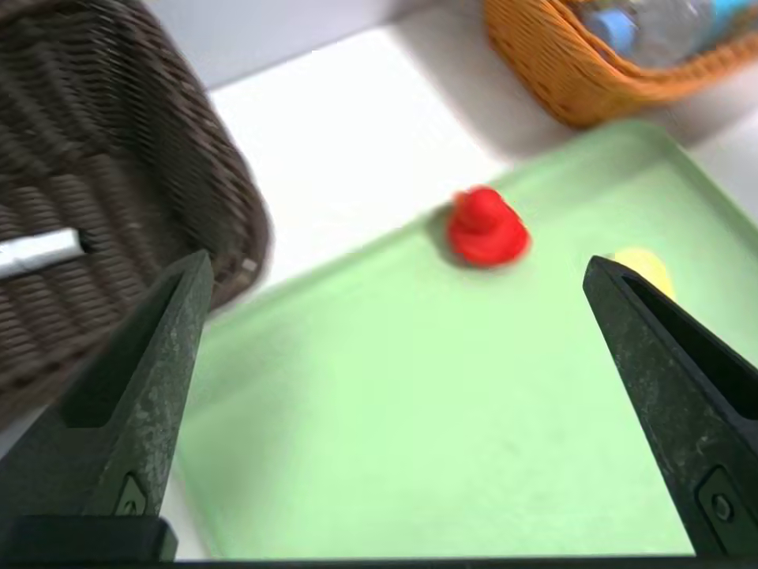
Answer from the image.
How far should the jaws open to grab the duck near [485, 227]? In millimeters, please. 45 millimeters
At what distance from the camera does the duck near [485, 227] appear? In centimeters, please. 30.1 centimeters
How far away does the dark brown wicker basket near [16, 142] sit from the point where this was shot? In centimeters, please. 28.9 centimeters
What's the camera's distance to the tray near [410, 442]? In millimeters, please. 279 millimeters
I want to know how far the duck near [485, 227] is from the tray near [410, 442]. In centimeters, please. 13.1 centimeters
